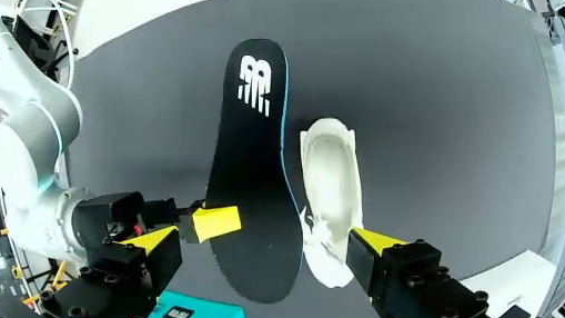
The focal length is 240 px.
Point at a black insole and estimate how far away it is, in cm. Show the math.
Position in the image: (259, 258)
Opposite edges: (209, 175), (284, 169)
Size in the image = √((284 - 209)² + (175 - 169)²) = 75 px
Physical size ≈ 6.5 cm
Depth = focal length · physical size / size in the image = 240 · 6.5 / 75 = 20.8 cm
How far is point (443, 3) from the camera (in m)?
0.333
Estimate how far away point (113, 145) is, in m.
0.509
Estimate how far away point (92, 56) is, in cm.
54.4
